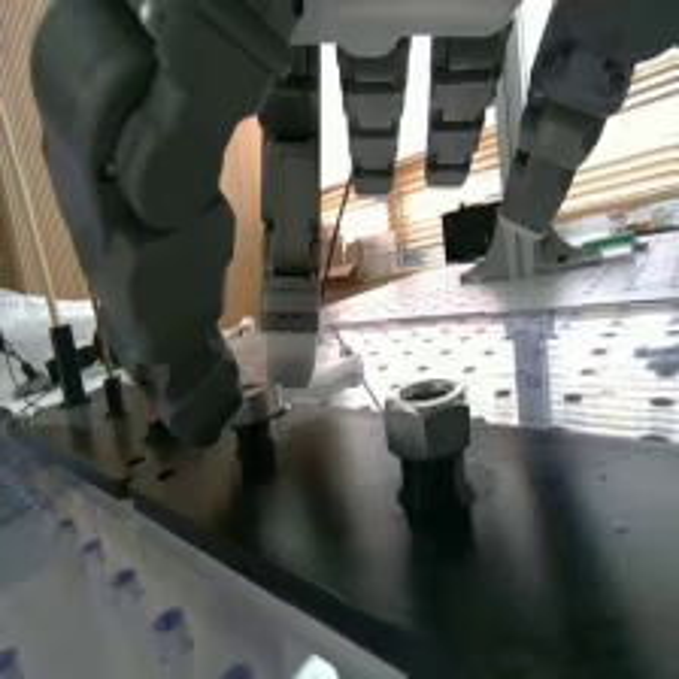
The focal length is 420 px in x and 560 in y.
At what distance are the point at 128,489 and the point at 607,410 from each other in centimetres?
16.0

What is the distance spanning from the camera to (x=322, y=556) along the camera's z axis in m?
0.09

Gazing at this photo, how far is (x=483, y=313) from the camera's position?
1.006 ft

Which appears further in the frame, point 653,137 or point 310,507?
point 653,137

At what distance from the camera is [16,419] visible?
0.27m

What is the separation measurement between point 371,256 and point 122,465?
9.907 ft

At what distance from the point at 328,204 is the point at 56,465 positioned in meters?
3.49

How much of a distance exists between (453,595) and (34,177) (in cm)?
264.1

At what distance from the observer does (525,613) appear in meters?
0.06

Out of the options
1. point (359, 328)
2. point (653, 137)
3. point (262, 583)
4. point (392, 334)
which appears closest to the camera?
point (262, 583)

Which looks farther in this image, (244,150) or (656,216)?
(244,150)

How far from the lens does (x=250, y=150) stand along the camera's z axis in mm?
3201

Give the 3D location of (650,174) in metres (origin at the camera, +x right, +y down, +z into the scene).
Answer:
(1.474, -0.594, 1.981)

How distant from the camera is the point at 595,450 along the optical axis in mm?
98

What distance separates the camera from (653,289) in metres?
0.27

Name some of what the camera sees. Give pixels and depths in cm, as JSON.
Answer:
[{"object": "bearing", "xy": [428, 419], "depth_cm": 8.6}]

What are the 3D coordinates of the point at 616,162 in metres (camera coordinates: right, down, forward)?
(1.387, -0.674, 2.092)

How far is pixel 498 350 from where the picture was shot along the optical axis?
0.696 ft
